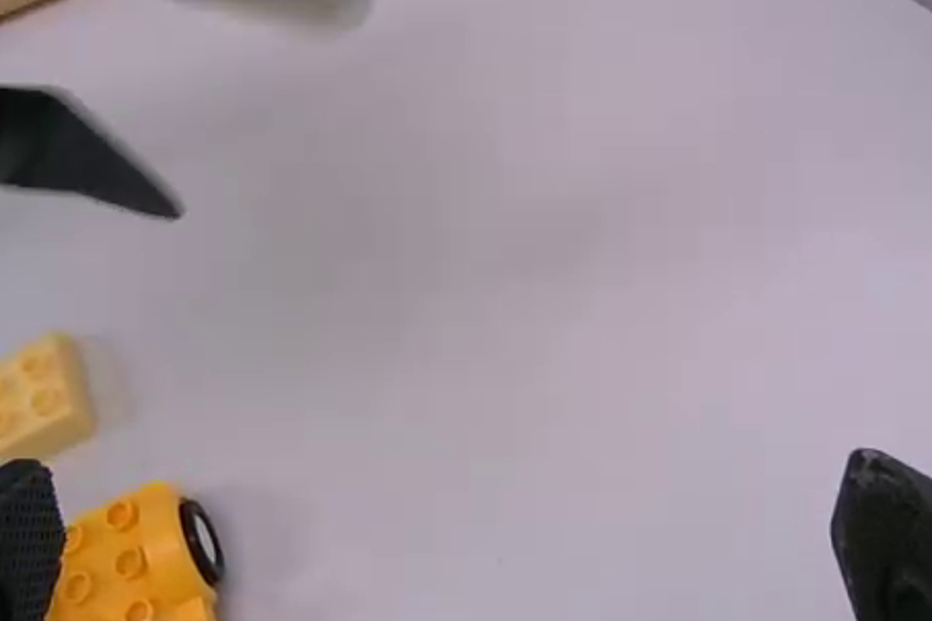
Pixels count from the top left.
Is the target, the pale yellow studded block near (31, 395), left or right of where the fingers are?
It's left for the pale yellow studded block near (31, 395).

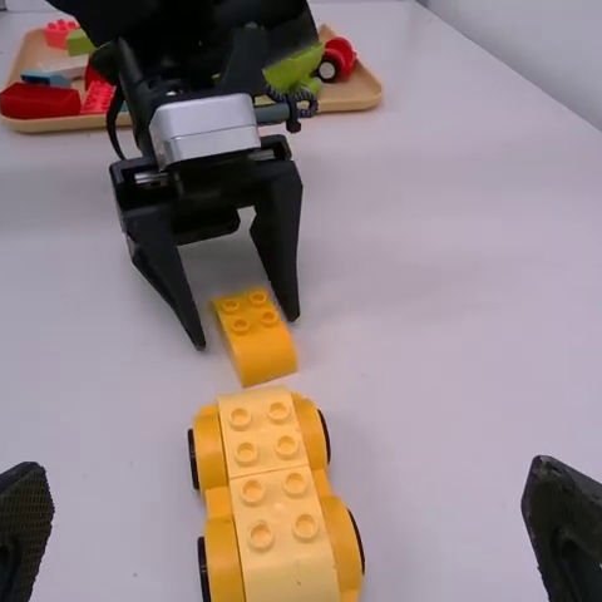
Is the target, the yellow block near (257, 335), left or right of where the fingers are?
It's left for the yellow block near (257, 335).

